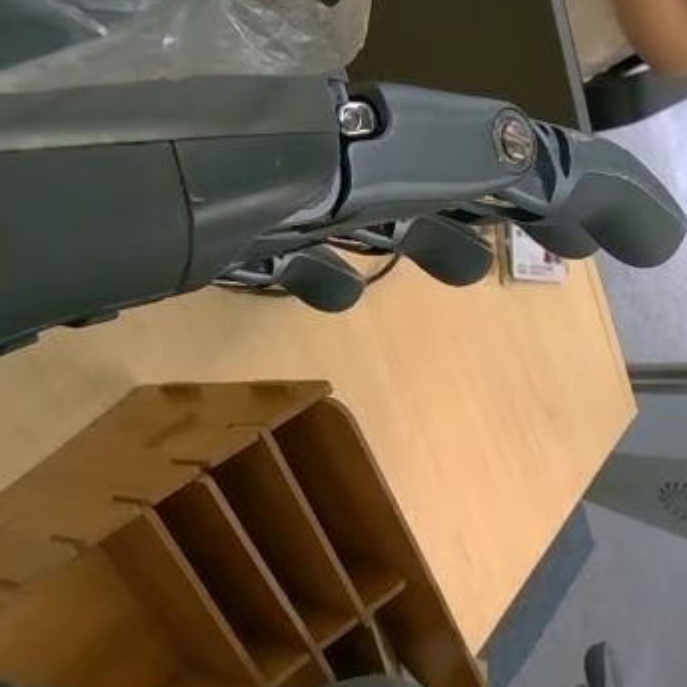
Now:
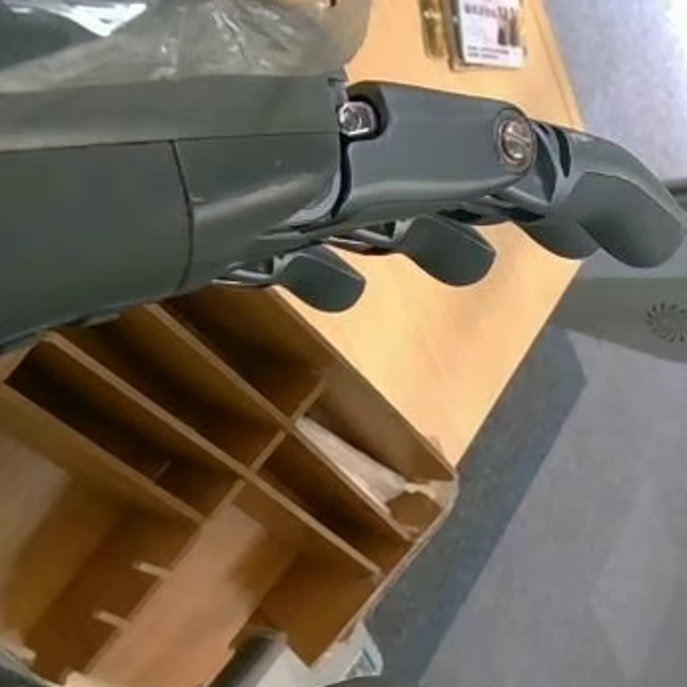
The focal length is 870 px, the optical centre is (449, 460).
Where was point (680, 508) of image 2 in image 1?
[682, 676]
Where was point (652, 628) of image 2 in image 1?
out of view
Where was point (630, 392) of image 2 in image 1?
[637, 557]
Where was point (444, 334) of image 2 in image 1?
[476, 523]
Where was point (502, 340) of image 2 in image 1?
[529, 529]
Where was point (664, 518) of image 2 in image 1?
[665, 686]
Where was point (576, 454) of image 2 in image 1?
[581, 616]
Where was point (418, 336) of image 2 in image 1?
[452, 525]
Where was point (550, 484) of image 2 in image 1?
[553, 646]
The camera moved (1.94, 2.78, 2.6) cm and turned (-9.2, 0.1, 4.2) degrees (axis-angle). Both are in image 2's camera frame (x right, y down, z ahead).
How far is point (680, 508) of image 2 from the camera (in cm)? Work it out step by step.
Same point in image 1: (682, 676)
Lens distortion: small
With the camera's turn undone = (682, 676) rotated by (9.2, -0.1, -4.2) degrees = (684, 515)
Disparity in y = 515 - 508 = 7 px, too small to triangulate
Depth by eye ≈ 245.9 cm
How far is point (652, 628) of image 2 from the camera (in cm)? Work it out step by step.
Same point in image 1: out of view, so can't triangulate
Depth by eye ≈ 235.6 cm
